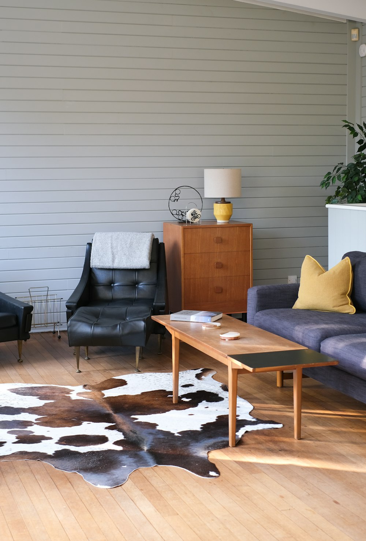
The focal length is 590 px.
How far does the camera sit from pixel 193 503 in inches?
100

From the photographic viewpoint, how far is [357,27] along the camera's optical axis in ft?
21.1

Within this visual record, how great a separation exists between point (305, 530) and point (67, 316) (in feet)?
9.60

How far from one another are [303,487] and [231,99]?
4.42 meters

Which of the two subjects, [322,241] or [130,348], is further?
[322,241]

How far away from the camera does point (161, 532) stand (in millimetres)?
2332

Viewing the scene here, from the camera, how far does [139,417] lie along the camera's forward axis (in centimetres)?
353

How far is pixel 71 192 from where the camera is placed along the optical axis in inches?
226

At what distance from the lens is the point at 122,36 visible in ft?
18.8

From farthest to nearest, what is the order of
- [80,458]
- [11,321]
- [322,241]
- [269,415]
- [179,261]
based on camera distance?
[322,241]
[179,261]
[11,321]
[269,415]
[80,458]

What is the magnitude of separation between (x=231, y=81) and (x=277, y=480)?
4.46 metres

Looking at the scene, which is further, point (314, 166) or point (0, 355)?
point (314, 166)

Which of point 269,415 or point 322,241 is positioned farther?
point 322,241

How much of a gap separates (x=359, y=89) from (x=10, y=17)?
12.1 ft

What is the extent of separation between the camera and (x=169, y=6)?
229 inches

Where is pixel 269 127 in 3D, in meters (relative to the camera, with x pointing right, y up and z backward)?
(0.92, 1.52, -6.29)

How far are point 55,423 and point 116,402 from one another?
48 centimetres

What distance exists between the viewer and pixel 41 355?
5004 mm

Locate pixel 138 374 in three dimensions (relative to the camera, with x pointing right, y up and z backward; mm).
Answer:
(-333, -775, -4391)

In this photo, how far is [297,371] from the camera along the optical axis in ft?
10.1

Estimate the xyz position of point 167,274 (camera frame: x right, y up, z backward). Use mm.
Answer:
(-156, -39, -5793)

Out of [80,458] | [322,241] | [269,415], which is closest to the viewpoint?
[80,458]

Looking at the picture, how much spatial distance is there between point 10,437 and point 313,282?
7.77ft
